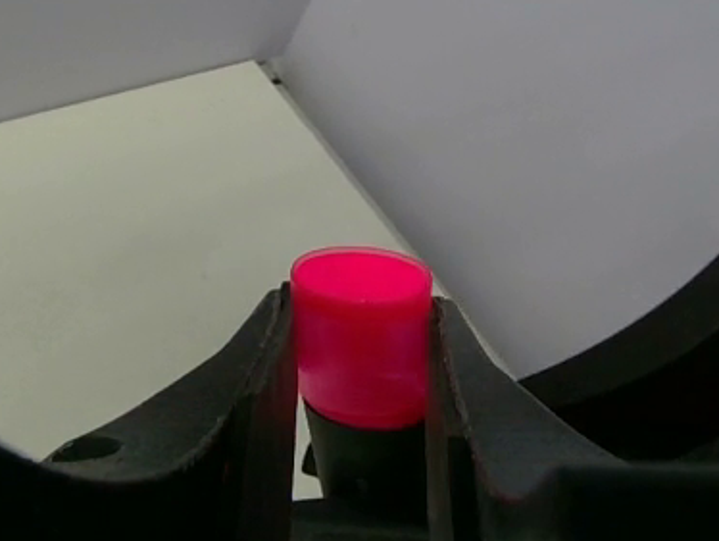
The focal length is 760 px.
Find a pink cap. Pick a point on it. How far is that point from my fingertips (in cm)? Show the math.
Where the fingertips would meet: at (369, 314), depth ≈ 14.9 cm
Pink cap: at (360, 297), depth ≈ 13.3 cm
Forward = object depth - fingertip depth = 13.3 - 14.9 = -1.6 cm
Right of the fingertips ≈ -0.1 cm
Down from the fingertips ≈ -0.5 cm
Straight-line distance = √(forward² + right² + down²) = √((-1.6)² + (-0.1)² + (-0.5)²) = 1.7 cm
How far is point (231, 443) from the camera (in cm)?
7.8
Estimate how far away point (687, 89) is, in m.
0.605
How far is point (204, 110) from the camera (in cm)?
76.3
